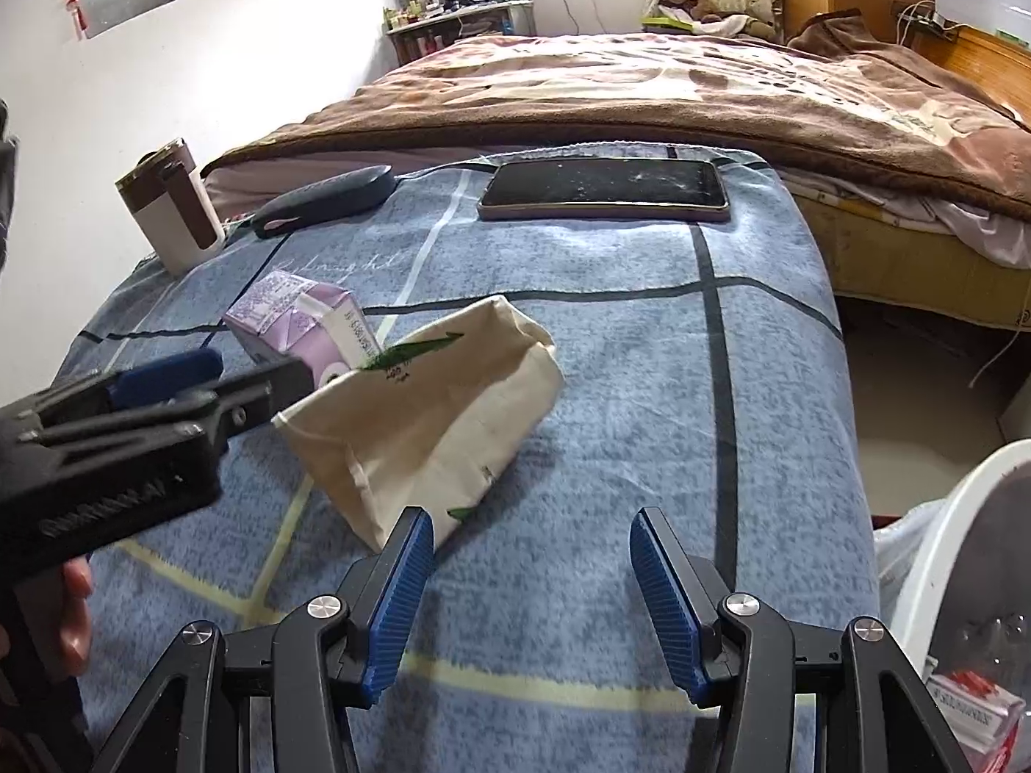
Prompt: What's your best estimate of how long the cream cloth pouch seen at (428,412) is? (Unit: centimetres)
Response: I make the cream cloth pouch seen at (428,412) about 9 cm.

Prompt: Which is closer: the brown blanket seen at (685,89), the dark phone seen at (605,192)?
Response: I'd say the dark phone.

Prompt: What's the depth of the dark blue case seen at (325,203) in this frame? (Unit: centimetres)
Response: Roughly 32 cm.

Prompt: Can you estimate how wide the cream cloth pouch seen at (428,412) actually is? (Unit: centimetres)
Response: 5 cm wide.

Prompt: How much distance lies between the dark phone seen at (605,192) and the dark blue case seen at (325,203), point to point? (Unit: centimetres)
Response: Roughly 22 cm in a straight line.

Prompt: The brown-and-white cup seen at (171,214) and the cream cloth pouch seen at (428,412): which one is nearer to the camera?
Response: the cream cloth pouch

